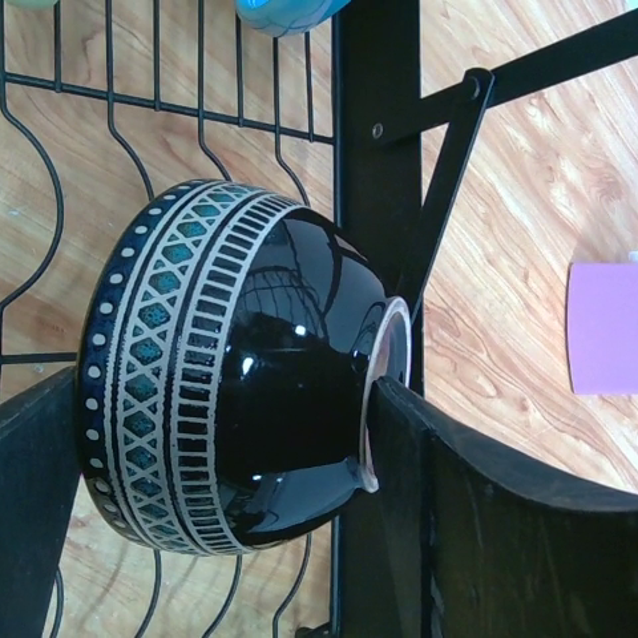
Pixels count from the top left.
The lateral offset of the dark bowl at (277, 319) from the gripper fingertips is 0.012 m right.
